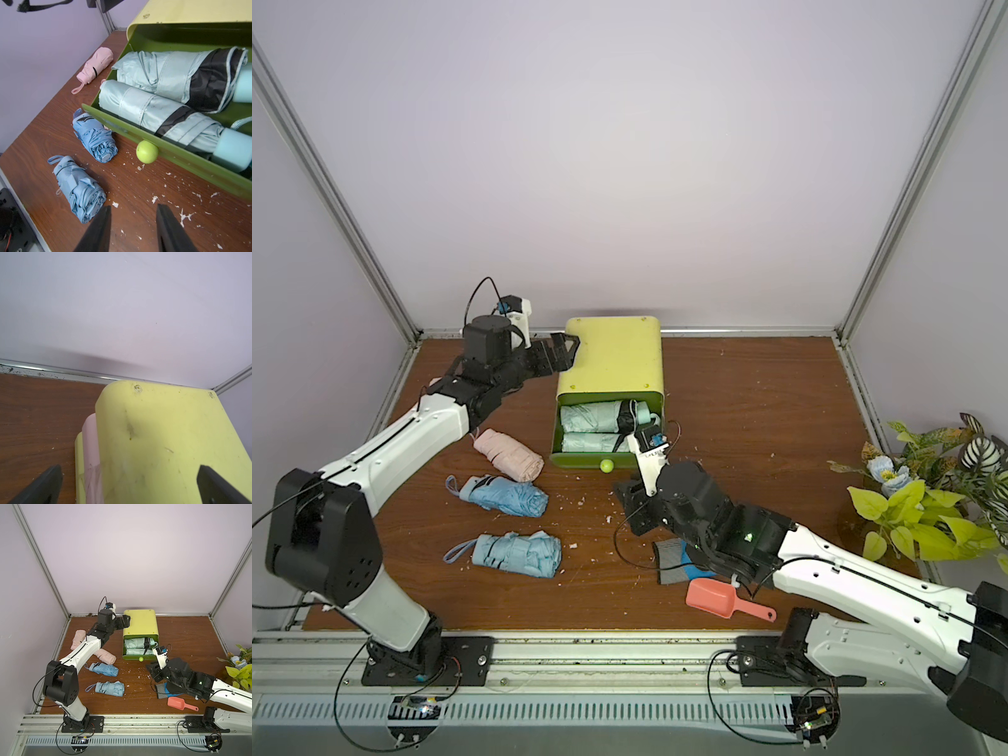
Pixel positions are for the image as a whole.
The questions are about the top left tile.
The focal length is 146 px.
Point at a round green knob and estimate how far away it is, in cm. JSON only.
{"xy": [146, 151], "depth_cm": 15.0}
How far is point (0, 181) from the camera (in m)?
0.450
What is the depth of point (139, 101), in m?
0.150
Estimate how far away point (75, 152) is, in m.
0.416
